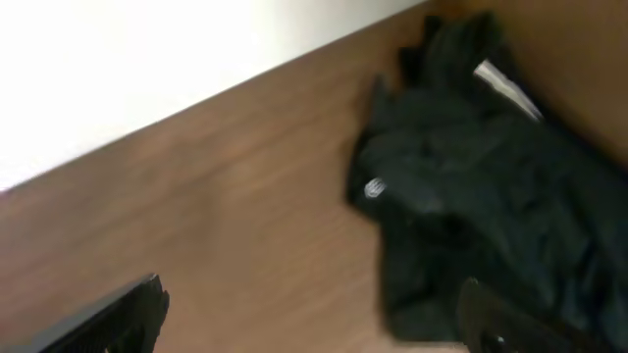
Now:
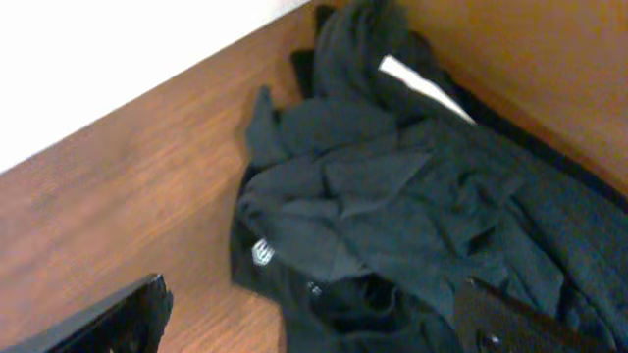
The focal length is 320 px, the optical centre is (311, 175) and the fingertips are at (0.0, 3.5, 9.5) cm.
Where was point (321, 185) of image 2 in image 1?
[423, 148]
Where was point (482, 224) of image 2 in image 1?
[534, 193]
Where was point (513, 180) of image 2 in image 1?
[563, 167]
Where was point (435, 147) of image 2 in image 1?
[507, 134]
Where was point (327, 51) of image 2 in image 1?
[437, 59]
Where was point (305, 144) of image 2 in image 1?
[411, 120]
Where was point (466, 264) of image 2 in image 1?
[518, 220]
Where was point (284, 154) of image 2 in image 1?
[393, 125]
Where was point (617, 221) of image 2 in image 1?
out of view
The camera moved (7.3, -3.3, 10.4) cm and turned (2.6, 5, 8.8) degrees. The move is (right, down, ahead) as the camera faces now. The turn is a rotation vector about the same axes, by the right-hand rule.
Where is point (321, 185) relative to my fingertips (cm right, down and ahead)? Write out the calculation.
Same point in image 1: (423, 148)
Lens distortion: small
Corrected for the turn = (423, 148) rotated by (-2.6, -5, -8.8) degrees = (388, 149)
Shift in x = 388 - 321 = 67 px
Pixels from centre = 388 - 311 = 77 px
Depth = (focal length * move right - pixels from centre * move ahead) / shift = (320 * 7.3 - 77 * 10.4) / 67 = (2336 - 800.8) / 67 = 1535.2 / 67 = 22.9 cm
Right of the camera = (x - centre x) * depth / focal length = (321 - 311) * 22.9 / 320 = 0.7 cm
Down from the camera = (y - centre y) * depth / focal length = (185 - 175) * 22.9 / 320 = 0.7 cm
Offset = (right, down, depth) - fingertips = (0.7, 0.7, 22.9) - (0.0, 3.5, 9.5) = (0.7, -2.8, 13.4) cm
Between the fingers? no
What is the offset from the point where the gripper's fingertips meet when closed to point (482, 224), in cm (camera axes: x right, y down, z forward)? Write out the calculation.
Same point in image 1: (534, 193)
Lens distortion: small
Corrected for the turn = (534, 193) rotated by (-2.6, -5, -8.8) degrees = (496, 176)
Shift in y = 176 - 224 = -48 px
Pixels from centre = 176 - 175 = 1 px
Depth = (focal length * move down - pixels from centre * move ahead) / shift = (320 * (-3.3) - 1 * 10.4) / (-48) = (-1056 - 10.4) / (-48) = -1066.4 / (-48) = 22.2 cm
Right of the camera = (x - centre x) * depth / focal length = (482 - 311) * 22.2 / 320 = 11.9 cm
Down from the camera = (y - centre y) * depth / focal length = (224 - 175) * 22.2 / 320 = 3.4 cm
Offset = (right, down, depth) - fingertips = (11.9, 3.4, 22.2) - (0.0, 3.5, 9.5) = (11.9, -0.1, 12.7) cm
Between the fingers? no
